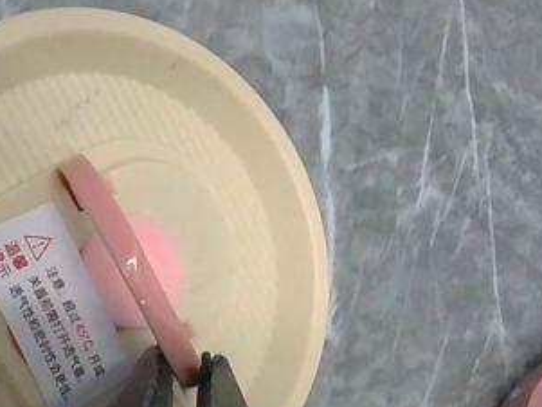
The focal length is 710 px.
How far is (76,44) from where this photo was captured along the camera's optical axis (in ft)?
0.497

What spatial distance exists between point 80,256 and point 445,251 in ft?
0.713

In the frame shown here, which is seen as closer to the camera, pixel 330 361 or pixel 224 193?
pixel 224 193

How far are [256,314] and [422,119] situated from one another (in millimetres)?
183

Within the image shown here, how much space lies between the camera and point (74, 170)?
0.146 m

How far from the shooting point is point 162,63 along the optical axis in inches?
6.49

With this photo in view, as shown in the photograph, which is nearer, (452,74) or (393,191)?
(393,191)

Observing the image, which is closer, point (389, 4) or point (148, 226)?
point (148, 226)

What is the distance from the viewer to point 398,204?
31.1 cm

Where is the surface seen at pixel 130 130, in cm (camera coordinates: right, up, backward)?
(-3.2, 1.6, -16.1)

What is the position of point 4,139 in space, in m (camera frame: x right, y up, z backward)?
(-0.055, 0.013, -0.143)

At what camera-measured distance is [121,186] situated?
0.155 m

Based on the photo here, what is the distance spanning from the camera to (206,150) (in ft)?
0.566

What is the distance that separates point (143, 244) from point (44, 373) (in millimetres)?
35

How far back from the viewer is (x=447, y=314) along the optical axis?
0.319m

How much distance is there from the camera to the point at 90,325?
0.471 ft

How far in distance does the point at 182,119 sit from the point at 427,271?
0.178 m

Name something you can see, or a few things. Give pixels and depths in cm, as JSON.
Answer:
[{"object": "thin pink handle", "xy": [117, 244], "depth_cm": 14.4}, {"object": "marbled stone table", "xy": [510, 63], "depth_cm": 38.5}]
